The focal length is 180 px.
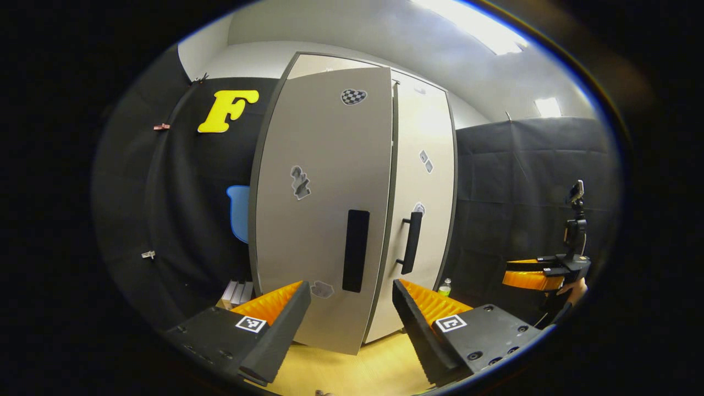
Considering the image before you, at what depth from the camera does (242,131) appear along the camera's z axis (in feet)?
2.278

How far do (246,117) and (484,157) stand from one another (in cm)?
163.3

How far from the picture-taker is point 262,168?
12.55 inches

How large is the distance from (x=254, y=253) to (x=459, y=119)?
2.587 m

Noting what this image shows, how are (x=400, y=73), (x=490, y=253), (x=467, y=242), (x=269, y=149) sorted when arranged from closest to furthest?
1. (x=269, y=149)
2. (x=400, y=73)
3. (x=490, y=253)
4. (x=467, y=242)

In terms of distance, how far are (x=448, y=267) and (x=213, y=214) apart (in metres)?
1.655

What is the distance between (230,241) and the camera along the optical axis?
0.687 metres

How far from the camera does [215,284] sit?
0.618 metres

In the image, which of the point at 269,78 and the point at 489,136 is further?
the point at 489,136

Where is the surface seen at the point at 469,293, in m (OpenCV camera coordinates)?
(0.931, 0.831, 0.966)

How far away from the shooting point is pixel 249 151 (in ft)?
2.372

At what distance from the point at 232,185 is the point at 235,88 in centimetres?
66.6

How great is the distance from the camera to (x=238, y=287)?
1.528 ft

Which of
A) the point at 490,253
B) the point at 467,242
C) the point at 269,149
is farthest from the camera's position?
the point at 467,242

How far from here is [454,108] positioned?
1762 mm

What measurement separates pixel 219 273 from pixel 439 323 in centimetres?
99.5

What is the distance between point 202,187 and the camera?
612 mm

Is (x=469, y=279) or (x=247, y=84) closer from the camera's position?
(x=247, y=84)

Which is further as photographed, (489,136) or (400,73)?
(489,136)

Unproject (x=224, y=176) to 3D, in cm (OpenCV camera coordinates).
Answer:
(-60.1, -13.0, 66.8)

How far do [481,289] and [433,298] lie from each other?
55.40 inches

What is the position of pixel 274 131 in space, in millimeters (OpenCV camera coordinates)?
(-160, -164, 315)

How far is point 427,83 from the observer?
0.455 m
